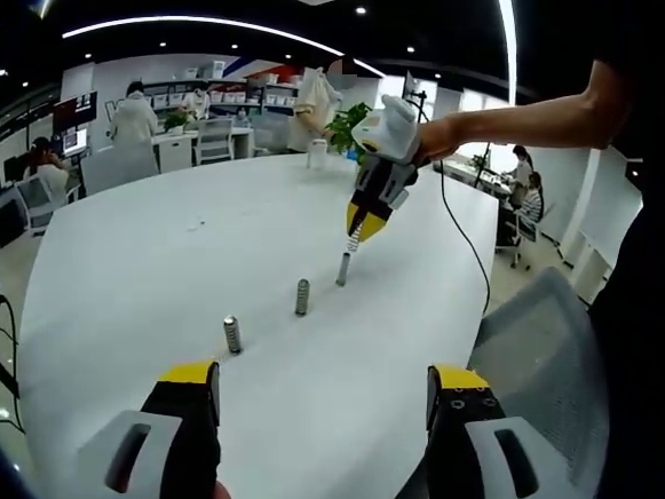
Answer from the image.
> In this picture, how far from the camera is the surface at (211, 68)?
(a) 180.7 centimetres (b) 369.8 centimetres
(b)
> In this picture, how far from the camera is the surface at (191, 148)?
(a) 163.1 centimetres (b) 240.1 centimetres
(b)
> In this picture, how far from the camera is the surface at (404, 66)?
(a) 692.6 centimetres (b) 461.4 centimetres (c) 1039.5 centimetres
(b)
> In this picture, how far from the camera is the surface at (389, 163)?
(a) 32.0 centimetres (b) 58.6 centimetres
(a)
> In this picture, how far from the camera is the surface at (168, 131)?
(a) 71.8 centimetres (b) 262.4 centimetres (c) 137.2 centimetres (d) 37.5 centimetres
(b)
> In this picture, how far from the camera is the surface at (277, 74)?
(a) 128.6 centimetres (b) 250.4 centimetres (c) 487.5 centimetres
(c)
